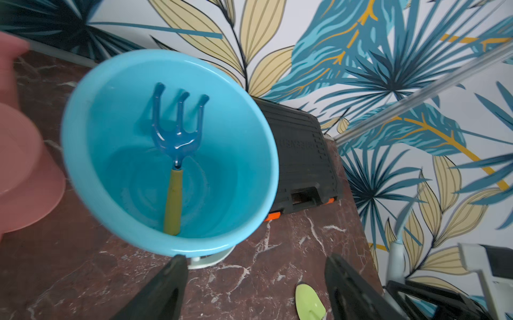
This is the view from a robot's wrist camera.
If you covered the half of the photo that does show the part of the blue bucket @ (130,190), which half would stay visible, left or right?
right
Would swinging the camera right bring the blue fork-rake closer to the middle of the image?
no
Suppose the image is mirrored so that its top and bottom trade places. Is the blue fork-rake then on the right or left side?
left
